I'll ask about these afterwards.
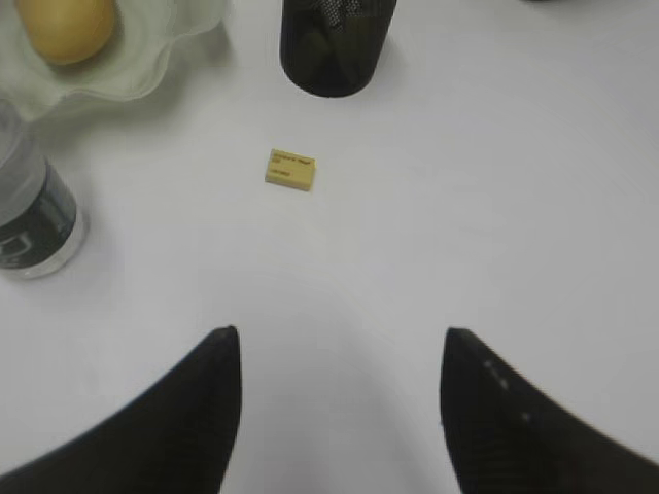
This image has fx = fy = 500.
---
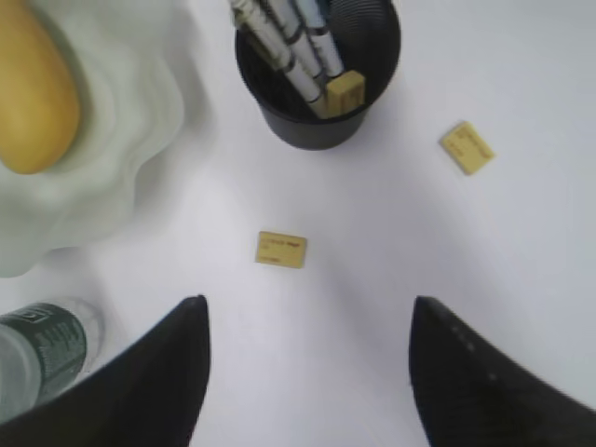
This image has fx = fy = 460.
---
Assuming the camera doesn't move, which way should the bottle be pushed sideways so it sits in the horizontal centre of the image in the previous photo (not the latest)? Right
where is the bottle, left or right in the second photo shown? Left
